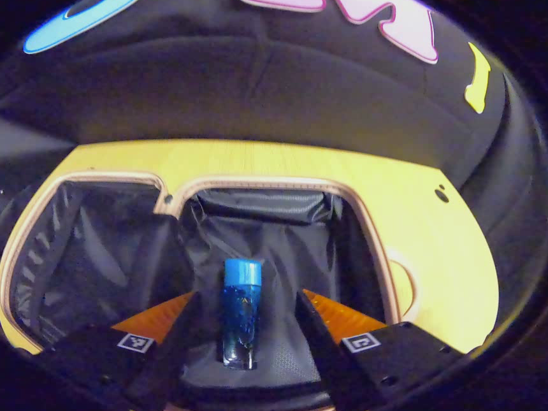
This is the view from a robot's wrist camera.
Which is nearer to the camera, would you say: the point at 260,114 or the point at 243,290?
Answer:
The point at 243,290
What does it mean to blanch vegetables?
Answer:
Boil briefly, then cool in ice water.
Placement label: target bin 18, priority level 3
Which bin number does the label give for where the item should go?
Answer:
The label says it should go in bin 18.
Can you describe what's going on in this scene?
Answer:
A gripper with two orange-tipped fingers is reaching towards a blue cylindrical item lying in a black-lined compartment. A pale, wood-like panel frames the compartment and another one beside it. Behind it is dark material with colourful letter-like shapes.
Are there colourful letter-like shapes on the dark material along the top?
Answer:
Yes, several of them.
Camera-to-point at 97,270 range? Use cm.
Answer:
15.1 centimeters
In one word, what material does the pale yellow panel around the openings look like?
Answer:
Wood
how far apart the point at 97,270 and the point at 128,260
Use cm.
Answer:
4.9 centimeters
